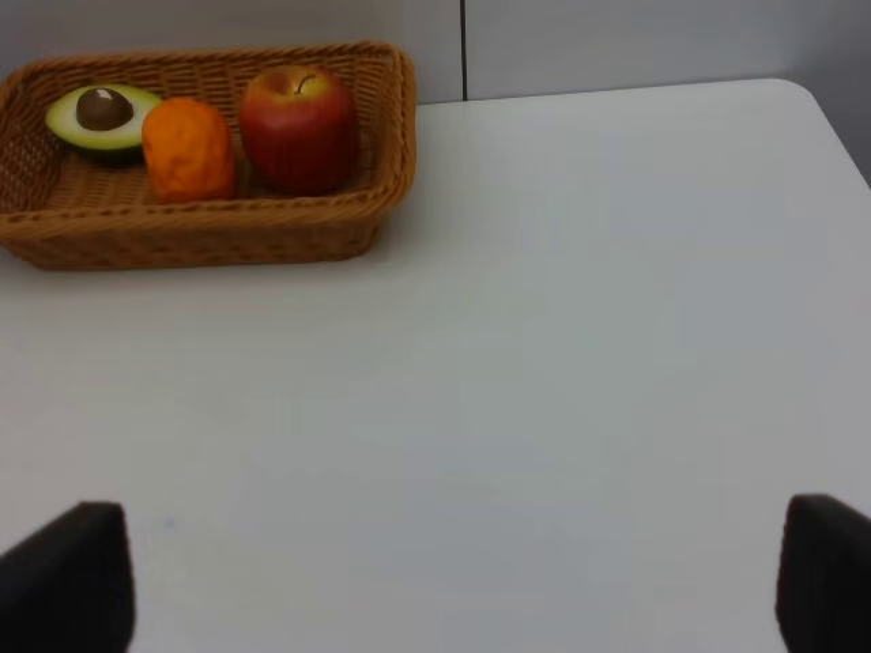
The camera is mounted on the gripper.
L/R offset to the light orange-brown basket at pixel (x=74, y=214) from the tips (cm)? Round it.
left 22
how far forward must the claw go to be level with the light orange-brown basket
Use cm. Round it. Digits only.
39
